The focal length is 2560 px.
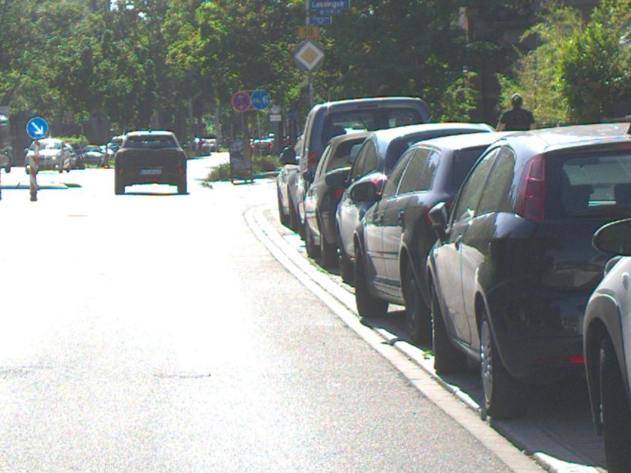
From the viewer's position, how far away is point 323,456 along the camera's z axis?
486 inches

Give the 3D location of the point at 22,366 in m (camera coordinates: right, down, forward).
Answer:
(-1.91, 0.85, 16.72)

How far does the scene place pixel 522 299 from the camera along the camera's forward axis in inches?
504

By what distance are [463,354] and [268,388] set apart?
3.92 feet

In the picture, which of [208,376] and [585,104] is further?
[585,104]

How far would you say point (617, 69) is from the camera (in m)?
39.0

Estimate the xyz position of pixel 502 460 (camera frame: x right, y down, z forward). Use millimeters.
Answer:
(888, 1061, 12356)

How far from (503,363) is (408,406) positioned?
4.44 feet

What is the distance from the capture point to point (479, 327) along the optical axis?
1449 centimetres

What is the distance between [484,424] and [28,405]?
2.53 meters

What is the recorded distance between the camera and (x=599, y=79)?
38.9 metres

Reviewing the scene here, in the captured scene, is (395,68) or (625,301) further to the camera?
(395,68)

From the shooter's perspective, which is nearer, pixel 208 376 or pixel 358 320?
pixel 208 376

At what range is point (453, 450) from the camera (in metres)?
12.6

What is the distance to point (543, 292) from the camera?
1277 cm

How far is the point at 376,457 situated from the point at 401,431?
1.12 m

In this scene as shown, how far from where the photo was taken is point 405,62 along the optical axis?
79.5 metres

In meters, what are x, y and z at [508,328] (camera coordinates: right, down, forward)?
(0.98, 0.47, 13.25)

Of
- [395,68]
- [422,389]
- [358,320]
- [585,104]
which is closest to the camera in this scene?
[422,389]

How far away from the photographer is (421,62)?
260ft

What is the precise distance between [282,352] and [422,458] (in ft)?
19.2

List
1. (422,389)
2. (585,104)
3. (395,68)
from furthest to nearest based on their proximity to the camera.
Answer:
(395,68) → (585,104) → (422,389)

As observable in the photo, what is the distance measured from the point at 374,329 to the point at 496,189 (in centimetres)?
539
